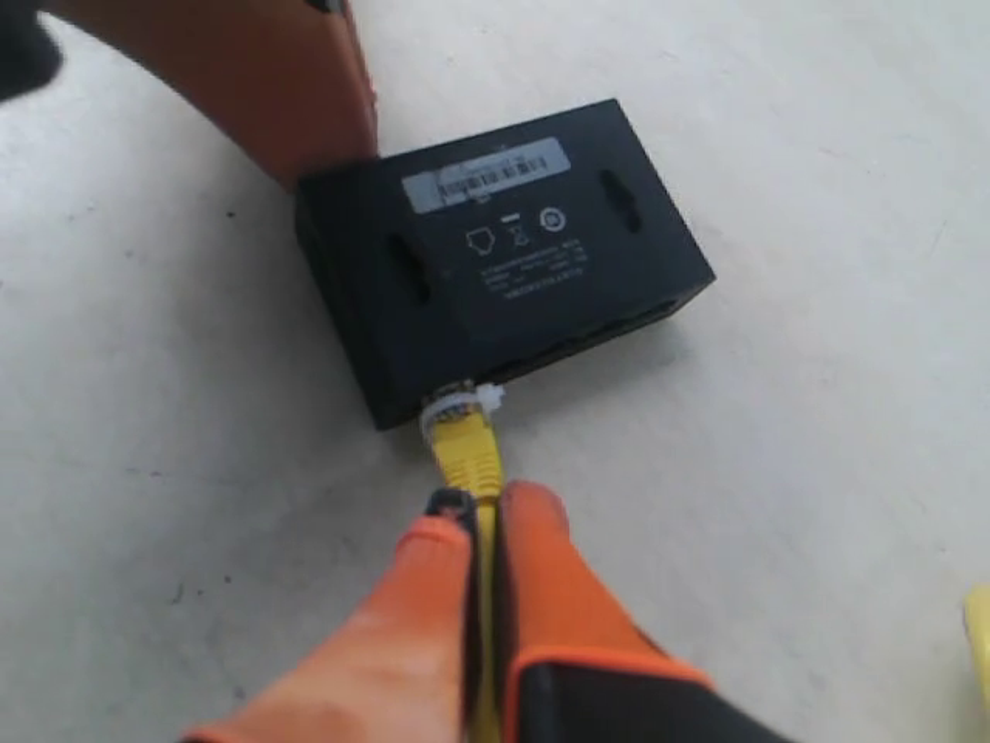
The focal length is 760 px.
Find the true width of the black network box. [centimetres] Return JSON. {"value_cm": 5.3}
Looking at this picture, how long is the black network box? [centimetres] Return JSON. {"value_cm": 8.3}
